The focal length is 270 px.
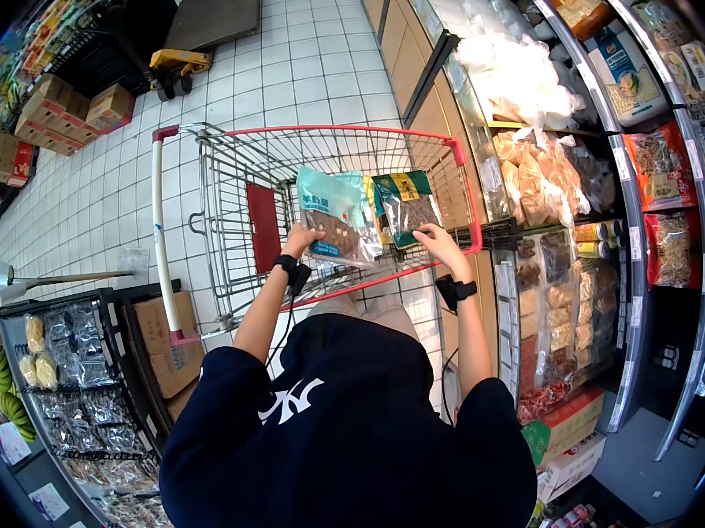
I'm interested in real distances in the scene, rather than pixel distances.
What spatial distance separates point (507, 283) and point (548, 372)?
0.422 metres

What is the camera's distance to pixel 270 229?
0.782 m

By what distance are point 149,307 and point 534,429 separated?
1.779 metres

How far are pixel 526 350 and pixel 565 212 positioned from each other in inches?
18.30

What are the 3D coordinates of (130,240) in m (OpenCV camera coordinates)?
(-1.545, -0.156, 1.415)

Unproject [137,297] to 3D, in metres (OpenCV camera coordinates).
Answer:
(-0.998, 0.158, 0.959)

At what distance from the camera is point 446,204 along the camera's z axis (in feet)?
2.950

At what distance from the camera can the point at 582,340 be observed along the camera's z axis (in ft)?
2.432

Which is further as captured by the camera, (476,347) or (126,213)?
(126,213)

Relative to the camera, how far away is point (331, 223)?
72.6 cm

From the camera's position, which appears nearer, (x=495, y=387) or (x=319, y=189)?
(x=495, y=387)

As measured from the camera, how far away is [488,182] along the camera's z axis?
0.740 m

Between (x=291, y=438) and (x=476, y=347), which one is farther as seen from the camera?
(x=476, y=347)

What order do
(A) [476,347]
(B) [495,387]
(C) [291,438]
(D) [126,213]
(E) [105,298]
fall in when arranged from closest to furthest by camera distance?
(C) [291,438] → (B) [495,387] → (A) [476,347] → (E) [105,298] → (D) [126,213]

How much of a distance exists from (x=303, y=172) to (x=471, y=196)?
1.609ft

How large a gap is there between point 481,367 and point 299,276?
39.8 centimetres

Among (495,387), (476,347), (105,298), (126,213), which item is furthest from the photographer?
(126,213)

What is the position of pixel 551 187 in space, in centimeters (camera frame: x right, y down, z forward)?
(58.4, -22.2, 61.7)

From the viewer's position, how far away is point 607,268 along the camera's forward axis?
2.375 feet

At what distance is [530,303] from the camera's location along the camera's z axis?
2.395 ft

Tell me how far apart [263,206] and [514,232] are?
741 millimetres

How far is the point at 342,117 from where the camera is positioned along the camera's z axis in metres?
1.493

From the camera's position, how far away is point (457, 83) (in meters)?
0.715
